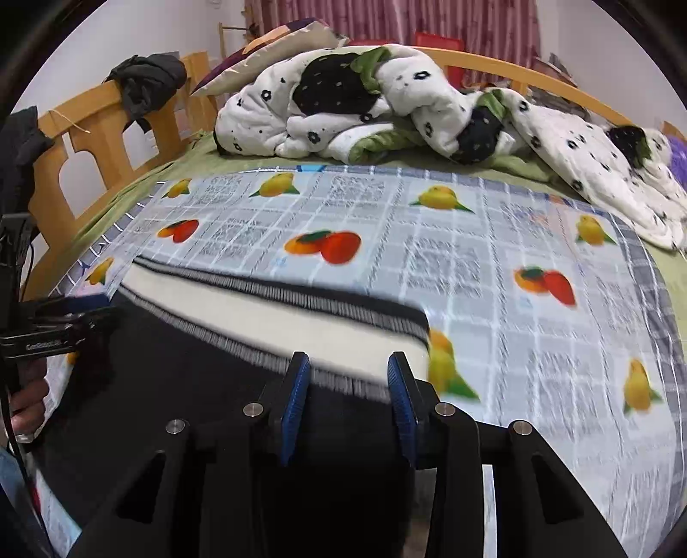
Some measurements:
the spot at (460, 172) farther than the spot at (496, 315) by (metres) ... 0.18
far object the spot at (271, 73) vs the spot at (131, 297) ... spot at (271, 73)
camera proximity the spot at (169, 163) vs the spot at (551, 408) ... spot at (551, 408)
